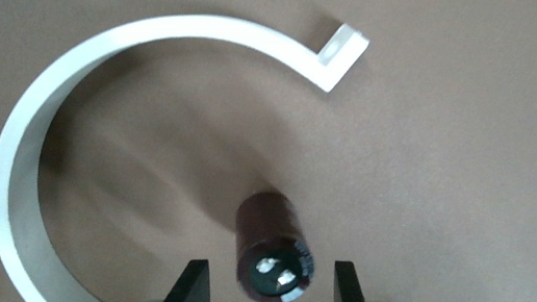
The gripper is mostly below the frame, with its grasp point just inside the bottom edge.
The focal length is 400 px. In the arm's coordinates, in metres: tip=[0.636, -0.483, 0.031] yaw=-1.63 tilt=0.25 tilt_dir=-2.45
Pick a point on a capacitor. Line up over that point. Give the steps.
Capacitor: at (275, 259)
Spot straight below the gripper: (262, 252)
Gap right in the image ≈ 0.002 m
Gap up in the image ≈ 0.024 m
Image right, in the arm's axes = (cos(yaw), sin(yaw)) = (cos(-1.63), sin(-1.63)) = (-0.059, -0.998)
Image up, in the arm's axes = (-sin(yaw), cos(yaw)) = (0.998, -0.059)
Move = gap right × image right + gap up × image up = 0.002 × (-0.059, -0.998) + 0.024 × (0.998, -0.059) = (0.024, -0.003) m
Target = tip + move = (0.636, -0.483) + (0.024, -0.003) = (0.660, -0.486) m
Length of the move = √(0.024² + (-0.003)²) = 0.024 m
Lined up before the move (within 0.02 m)? 0.024 ≥ 0.02, so no
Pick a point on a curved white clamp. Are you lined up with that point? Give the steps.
Curved white clamp: at (48, 287)
Spot straight below the gripper: (262, 252)
Gap right in the image ≈ -0.092 m
Gap up in the image ≈ 0.002 m
Image right, in the arm's axes = (cos(yaw), sin(yaw)) = (cos(-1.63), sin(-1.63)) = (-0.059, -0.998)
Image up, in the arm's axes = (-sin(yaw), cos(yaw)) = (0.998, -0.059)
Move = gap right × image right + gap up × image up = -0.092 × (-0.059, -0.998) + 0.002 × (0.998, -0.059) = (0.007, 0.092) m
Target = tip + move = (0.636, -0.483) + (0.007, 0.092) = (0.643, -0.391) m
Length of the move = √(0.007² + 0.092²) = 0.092 m
Lined up (within 0.02 m)? 0.092 ≥ 0.02, so no
